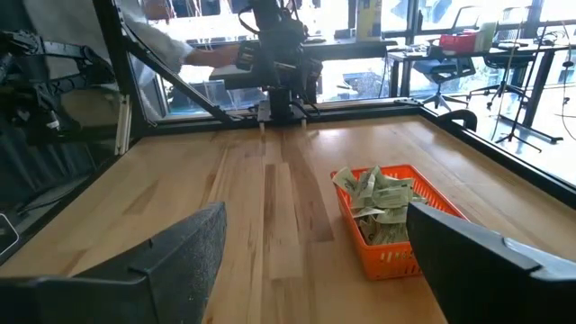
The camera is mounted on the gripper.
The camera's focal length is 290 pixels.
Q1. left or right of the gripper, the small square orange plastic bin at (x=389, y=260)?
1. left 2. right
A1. 2. right

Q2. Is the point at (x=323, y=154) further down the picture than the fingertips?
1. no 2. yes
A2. 1. no

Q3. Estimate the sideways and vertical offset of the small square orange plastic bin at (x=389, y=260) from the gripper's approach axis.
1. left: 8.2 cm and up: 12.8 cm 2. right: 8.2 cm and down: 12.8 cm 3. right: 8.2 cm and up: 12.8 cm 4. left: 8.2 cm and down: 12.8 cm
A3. 2. right: 8.2 cm and down: 12.8 cm

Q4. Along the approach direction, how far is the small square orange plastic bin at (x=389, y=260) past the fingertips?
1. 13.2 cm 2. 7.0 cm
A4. 1. 13.2 cm

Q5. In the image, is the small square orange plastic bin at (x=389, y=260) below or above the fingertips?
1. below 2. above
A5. 1. below

